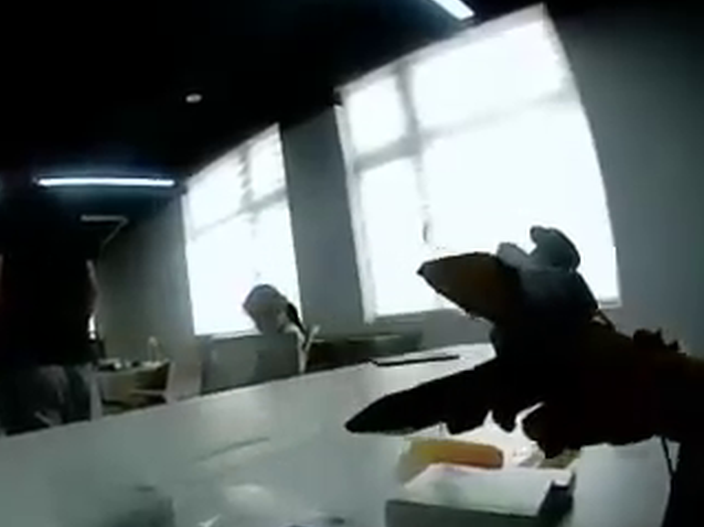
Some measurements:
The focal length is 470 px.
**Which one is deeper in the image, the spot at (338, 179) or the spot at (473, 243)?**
the spot at (338, 179)

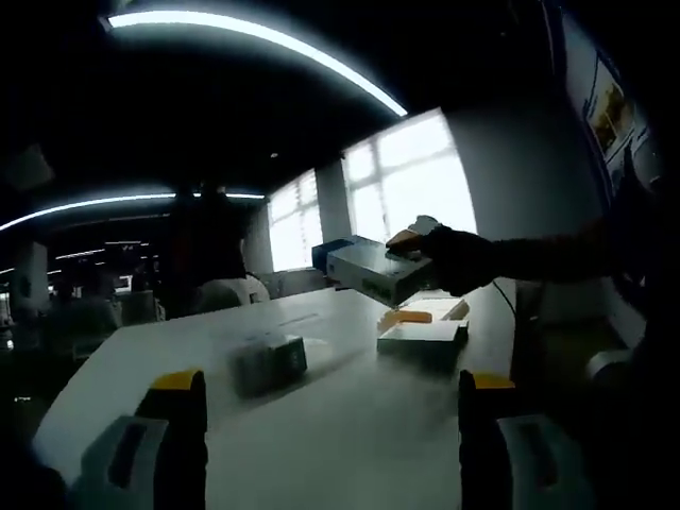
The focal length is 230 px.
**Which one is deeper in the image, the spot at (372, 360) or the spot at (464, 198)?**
the spot at (464, 198)

